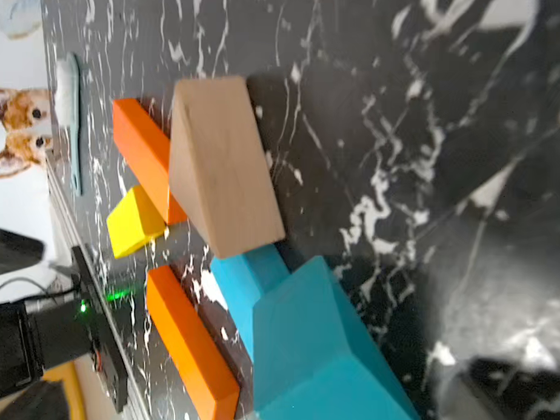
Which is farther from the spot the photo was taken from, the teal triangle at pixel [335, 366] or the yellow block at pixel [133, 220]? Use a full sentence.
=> Of the two, the teal triangle at pixel [335, 366] and the yellow block at pixel [133, 220], the farther is the yellow block.
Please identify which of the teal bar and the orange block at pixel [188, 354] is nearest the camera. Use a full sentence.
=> Between the teal bar and the orange block at pixel [188, 354], the one that comes first in depth is the teal bar.
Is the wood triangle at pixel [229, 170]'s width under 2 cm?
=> no
